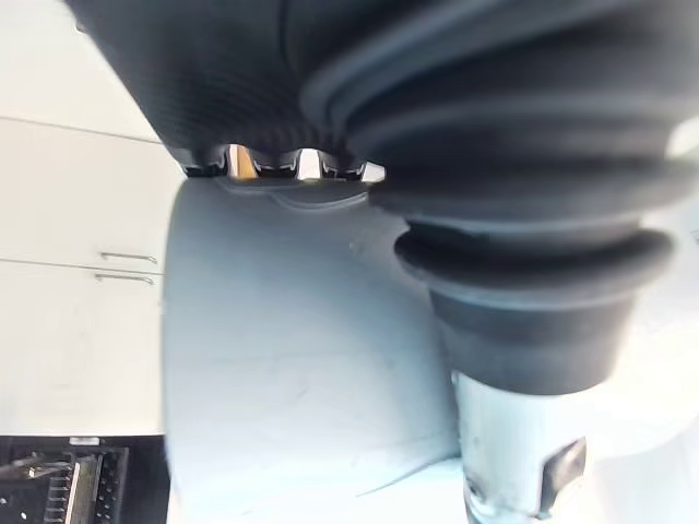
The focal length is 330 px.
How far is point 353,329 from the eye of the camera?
79 millimetres

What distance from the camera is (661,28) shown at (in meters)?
0.040

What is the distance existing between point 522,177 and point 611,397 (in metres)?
0.077

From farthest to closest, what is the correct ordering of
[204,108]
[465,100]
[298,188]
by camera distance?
[298,188], [204,108], [465,100]

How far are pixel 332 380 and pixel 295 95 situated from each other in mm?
59

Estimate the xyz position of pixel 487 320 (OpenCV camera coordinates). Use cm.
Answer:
(2.4, 0.9, 6.1)

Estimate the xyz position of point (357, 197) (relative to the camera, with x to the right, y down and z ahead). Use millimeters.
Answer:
(0, -21, 89)

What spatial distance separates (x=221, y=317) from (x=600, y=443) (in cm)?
10.0

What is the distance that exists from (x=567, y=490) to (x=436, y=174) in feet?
0.255

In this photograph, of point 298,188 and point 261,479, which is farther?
point 298,188

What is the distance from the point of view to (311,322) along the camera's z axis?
0.256 feet

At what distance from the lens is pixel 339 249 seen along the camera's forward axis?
0.275 feet

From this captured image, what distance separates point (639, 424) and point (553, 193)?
0.322ft

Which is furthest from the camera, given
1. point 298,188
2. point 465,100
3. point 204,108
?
point 298,188

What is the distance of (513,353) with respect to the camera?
0.063m

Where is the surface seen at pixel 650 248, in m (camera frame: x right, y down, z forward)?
(0.049, -0.004, 0.055)

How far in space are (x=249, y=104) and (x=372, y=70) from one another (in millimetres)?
30

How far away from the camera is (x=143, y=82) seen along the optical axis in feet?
0.205

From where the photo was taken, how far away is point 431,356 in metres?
0.082

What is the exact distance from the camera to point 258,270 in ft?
0.265

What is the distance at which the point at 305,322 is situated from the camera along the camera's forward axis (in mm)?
78

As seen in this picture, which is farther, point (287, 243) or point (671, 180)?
point (287, 243)

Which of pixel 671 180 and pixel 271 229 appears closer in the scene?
pixel 671 180
